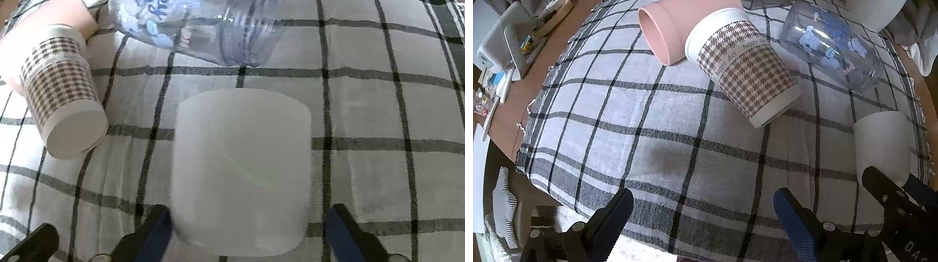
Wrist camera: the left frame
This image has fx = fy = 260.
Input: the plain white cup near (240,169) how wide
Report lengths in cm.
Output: Approx. 5.9 centimeters.
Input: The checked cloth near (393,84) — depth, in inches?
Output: Approx. 6.6 inches.
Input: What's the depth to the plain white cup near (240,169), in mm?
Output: Approx. 95 millimeters.
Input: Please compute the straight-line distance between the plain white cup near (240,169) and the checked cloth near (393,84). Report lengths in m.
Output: Approx. 0.139 meters.
